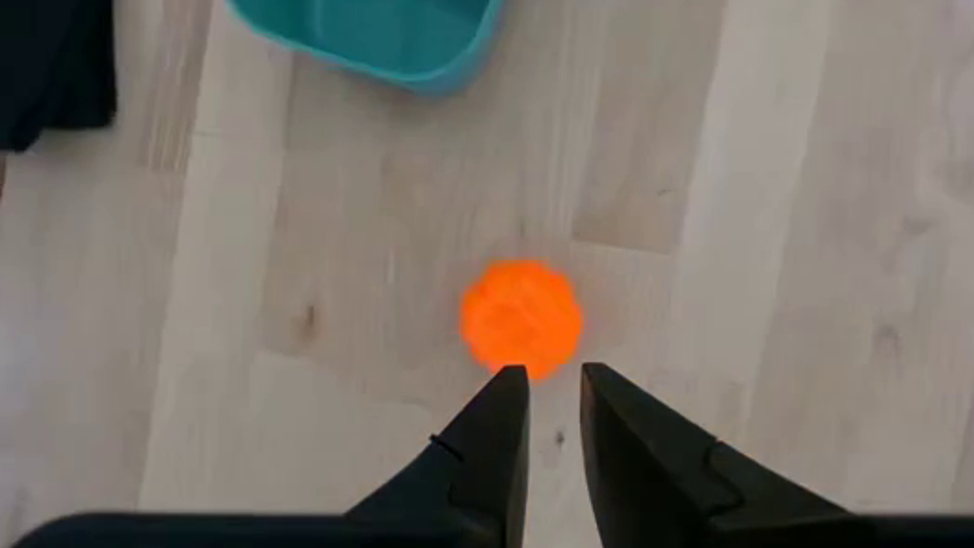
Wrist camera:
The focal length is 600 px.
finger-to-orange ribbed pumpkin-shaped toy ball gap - 15 cm
